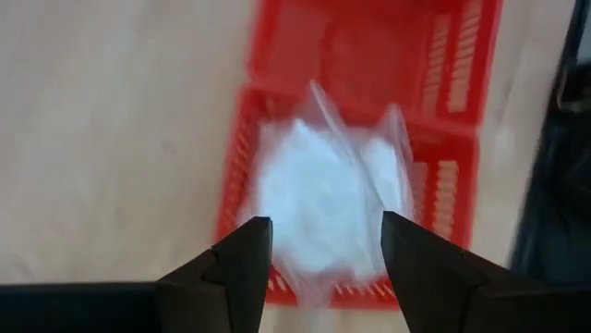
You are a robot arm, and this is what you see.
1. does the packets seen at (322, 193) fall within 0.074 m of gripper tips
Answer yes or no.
Yes
